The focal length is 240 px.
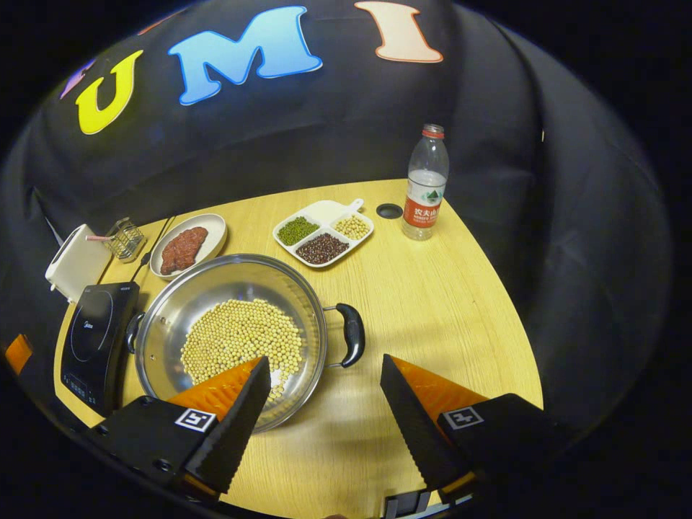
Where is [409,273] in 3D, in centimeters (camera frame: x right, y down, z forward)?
(9.7, 2.4, 34.7)

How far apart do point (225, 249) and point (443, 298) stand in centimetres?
41.9

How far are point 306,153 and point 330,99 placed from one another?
0.560ft

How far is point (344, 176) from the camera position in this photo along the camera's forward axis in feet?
1.884

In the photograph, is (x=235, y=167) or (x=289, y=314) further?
(x=235, y=167)

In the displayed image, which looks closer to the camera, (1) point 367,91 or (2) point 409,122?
(1) point 367,91

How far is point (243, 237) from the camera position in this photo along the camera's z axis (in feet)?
1.503

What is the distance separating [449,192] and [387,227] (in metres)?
0.318

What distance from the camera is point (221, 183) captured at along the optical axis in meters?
0.539

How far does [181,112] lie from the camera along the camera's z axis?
35.1 cm

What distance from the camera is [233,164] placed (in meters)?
0.505

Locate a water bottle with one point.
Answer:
(424, 184)

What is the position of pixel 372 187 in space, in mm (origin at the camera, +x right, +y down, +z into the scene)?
(69, -205, 559)

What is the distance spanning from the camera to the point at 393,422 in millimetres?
193

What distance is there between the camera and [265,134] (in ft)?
1.509

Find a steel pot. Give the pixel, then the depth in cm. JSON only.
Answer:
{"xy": [179, 310], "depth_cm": 28.5}

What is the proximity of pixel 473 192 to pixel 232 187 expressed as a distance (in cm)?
68.5

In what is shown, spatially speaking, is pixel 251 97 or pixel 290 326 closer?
pixel 290 326

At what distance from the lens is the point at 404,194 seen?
20.57 inches
